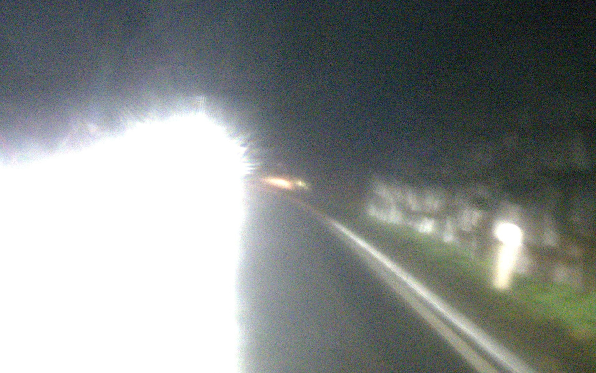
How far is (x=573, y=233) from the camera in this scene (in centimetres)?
1100

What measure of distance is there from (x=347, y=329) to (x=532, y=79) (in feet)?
17.4

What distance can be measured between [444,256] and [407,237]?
4.33m

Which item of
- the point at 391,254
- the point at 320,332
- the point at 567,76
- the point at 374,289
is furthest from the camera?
the point at 391,254

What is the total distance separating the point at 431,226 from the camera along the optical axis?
65.4 ft

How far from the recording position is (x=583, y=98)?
1149cm

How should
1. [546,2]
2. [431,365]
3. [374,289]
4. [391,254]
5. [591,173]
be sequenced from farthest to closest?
[546,2] → [391,254] → [374,289] → [591,173] → [431,365]

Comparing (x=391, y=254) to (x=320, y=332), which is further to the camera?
(x=391, y=254)

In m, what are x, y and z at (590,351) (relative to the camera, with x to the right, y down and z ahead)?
(2.21, 1.23, 8.09)

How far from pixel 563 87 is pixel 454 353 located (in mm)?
4621

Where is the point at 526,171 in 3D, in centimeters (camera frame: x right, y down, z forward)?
(287, -19, 1349)

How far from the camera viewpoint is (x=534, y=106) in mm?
13752

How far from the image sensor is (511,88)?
15.1 m

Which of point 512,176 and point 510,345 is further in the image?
point 512,176

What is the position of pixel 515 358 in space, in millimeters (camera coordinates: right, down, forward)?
(1675, 1317, 8262)

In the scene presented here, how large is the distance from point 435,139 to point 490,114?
477 centimetres

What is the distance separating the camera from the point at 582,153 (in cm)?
1106

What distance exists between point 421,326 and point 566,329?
1673mm

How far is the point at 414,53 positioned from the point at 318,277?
42955 millimetres

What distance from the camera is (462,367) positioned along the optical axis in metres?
8.29

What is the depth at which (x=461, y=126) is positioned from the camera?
19.1m

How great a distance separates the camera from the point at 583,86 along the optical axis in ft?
37.6

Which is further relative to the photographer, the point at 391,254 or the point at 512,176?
the point at 391,254
